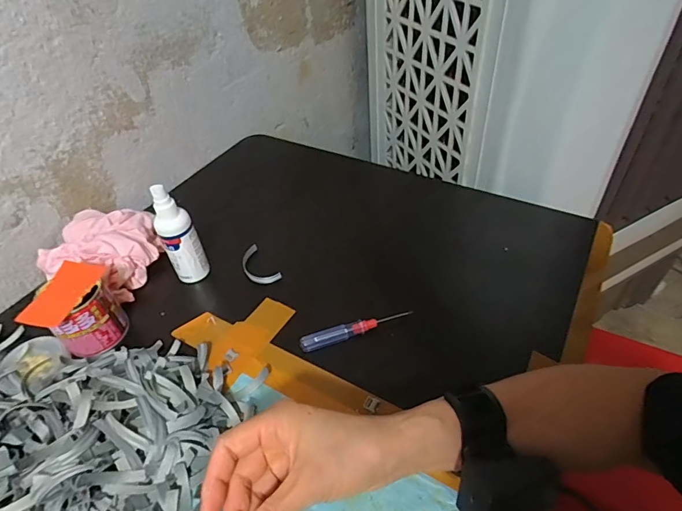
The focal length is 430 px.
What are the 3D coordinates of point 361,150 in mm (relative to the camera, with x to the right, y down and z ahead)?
(55, -282, 1156)

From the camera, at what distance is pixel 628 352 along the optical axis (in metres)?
0.713

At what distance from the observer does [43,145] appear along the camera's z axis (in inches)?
19.73

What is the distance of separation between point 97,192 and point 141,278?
149 mm

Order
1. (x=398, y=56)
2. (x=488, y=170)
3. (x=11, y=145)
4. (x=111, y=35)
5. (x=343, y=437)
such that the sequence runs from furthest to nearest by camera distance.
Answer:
1. (x=398, y=56)
2. (x=488, y=170)
3. (x=111, y=35)
4. (x=11, y=145)
5. (x=343, y=437)

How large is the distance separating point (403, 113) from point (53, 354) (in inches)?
28.84

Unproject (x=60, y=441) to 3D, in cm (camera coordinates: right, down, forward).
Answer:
(-23.7, 15.7, 36.4)

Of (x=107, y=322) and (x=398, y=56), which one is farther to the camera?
(x=398, y=56)

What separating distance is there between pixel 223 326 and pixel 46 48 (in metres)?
0.364

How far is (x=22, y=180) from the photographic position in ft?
1.627

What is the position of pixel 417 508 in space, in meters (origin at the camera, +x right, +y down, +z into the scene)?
(0.060, 0.198, 0.336)

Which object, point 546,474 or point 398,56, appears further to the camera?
point 398,56

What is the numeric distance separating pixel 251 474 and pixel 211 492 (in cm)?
3.2

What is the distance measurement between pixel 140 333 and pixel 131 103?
30.6 cm

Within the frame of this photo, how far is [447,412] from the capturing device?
31.2 centimetres

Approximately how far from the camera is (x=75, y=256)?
1.641 feet

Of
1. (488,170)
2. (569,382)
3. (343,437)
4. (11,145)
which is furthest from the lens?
(488,170)

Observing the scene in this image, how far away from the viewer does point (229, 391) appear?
41.9cm

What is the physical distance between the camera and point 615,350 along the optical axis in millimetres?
718

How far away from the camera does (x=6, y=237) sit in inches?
19.68

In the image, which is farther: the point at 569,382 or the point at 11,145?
the point at 11,145

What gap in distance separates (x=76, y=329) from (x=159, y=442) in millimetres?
148

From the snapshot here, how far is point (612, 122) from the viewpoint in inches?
23.24
